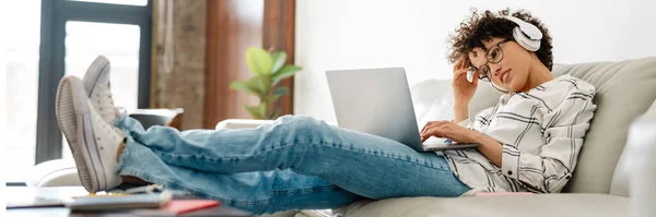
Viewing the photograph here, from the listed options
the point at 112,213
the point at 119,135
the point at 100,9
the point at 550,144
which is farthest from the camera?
the point at 100,9

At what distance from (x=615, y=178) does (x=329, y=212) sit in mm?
720

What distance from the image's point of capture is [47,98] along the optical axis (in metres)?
6.20

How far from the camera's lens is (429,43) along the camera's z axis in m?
3.69

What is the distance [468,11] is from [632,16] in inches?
40.8

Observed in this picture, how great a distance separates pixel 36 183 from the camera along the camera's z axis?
290 cm

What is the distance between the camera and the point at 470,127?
2.21 metres

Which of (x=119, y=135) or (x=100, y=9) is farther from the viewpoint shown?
(x=100, y=9)

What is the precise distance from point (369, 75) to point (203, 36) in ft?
16.3

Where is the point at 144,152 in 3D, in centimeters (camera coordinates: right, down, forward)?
(-37, 9, 156)

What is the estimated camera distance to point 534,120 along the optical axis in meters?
1.96

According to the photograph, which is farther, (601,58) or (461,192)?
(601,58)

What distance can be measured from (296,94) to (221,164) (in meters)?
3.97

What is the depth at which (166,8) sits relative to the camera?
6.51 meters

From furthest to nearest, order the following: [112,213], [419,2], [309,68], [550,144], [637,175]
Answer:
[309,68], [419,2], [550,144], [112,213], [637,175]

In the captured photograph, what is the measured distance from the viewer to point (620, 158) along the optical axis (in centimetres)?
176

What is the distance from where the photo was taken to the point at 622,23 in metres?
2.44

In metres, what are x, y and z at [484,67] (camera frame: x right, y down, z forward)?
(0.43, -0.11, 2.15)

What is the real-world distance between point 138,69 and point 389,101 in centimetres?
497

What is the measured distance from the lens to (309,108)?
206 inches

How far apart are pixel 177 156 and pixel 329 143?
1.14ft

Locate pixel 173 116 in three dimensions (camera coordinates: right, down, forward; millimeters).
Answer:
(-767, 38, 3857)

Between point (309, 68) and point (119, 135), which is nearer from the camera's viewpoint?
point (119, 135)
